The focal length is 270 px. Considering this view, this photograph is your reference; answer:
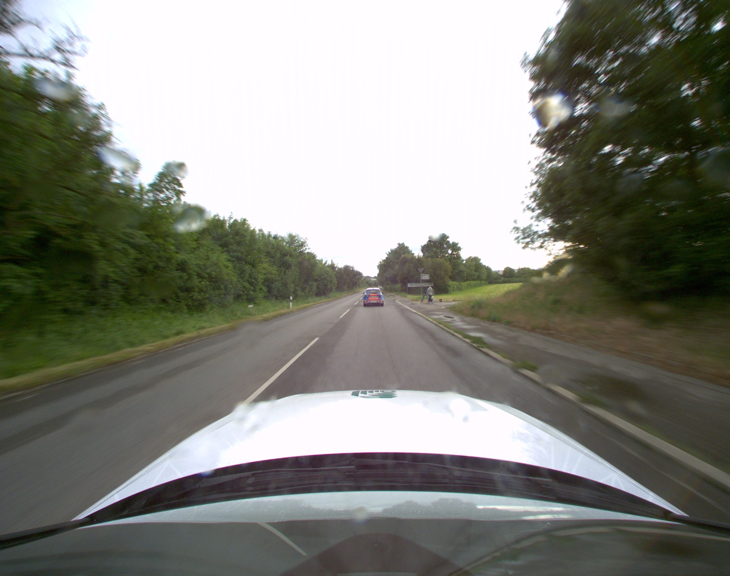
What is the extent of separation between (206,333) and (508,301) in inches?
474

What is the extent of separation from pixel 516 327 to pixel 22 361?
13407mm

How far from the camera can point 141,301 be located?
13086 millimetres

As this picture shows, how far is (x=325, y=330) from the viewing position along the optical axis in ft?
32.4

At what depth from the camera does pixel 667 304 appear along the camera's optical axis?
234 inches

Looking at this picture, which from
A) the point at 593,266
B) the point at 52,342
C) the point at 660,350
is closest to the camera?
the point at 660,350

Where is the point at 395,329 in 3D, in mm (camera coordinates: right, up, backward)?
(913, -1529, -9898)

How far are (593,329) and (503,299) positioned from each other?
17.0 feet

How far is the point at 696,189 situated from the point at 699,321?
2.66 metres

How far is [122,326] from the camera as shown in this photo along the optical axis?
10307 millimetres

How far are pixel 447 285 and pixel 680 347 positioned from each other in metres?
48.8

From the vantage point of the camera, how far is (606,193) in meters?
6.02

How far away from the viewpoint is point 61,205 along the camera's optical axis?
8.59 meters

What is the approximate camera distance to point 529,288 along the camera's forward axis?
40.6 ft

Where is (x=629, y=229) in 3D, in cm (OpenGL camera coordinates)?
(546, 119, -576)

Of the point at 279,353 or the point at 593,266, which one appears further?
the point at 593,266

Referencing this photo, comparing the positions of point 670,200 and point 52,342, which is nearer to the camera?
point 670,200

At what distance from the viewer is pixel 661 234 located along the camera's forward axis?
18.1ft

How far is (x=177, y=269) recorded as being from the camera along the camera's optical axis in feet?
51.7

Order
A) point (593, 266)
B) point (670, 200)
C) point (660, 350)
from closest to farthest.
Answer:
point (660, 350)
point (670, 200)
point (593, 266)

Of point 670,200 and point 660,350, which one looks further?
point 670,200

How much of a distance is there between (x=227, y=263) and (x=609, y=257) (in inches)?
793

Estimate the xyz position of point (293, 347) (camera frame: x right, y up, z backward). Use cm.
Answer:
(-202, -160, -723)
